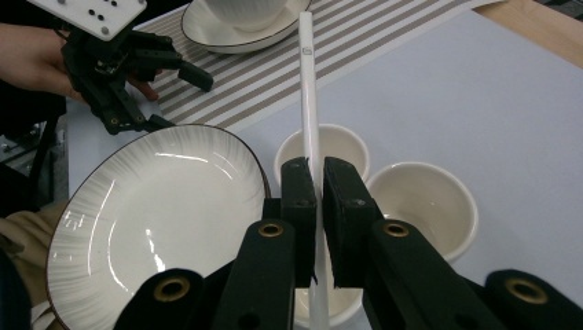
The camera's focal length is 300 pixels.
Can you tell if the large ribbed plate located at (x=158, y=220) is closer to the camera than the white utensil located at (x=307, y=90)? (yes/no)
No.
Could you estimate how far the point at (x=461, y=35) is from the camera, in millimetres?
332 mm or so.
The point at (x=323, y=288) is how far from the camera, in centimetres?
I'd say 8.8 cm.
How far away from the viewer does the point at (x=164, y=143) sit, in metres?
That's 0.284 m.
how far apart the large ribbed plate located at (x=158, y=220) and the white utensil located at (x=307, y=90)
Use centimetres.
Estimated: 20.5 cm.
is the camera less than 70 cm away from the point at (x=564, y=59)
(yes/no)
Yes.
